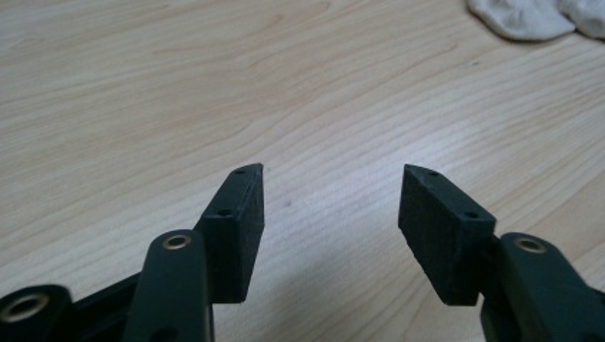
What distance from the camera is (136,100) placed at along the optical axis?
0.624ft

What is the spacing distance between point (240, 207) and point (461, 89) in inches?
6.84

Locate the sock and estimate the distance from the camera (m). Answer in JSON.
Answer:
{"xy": [535, 17], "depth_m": 0.229}

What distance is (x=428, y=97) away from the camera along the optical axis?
0.189 m

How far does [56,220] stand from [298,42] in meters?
0.179

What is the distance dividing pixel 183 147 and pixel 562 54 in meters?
0.254

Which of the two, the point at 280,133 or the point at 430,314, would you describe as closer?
the point at 430,314

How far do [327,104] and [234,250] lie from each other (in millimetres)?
131

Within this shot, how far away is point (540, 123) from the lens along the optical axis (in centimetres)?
17.6

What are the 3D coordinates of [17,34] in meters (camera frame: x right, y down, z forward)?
(-0.211, -0.101, 0.228)

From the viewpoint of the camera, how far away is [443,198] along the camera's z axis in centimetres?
8.0

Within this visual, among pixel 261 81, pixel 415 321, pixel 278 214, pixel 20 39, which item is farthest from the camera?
pixel 20 39

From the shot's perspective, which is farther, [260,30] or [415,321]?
[260,30]

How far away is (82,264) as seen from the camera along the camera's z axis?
0.447 feet

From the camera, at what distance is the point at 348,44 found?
21.8 cm

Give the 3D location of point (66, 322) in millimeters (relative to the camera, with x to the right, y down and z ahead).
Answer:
(-42, 27, 54)

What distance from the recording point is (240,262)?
0.075 meters

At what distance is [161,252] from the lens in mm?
65
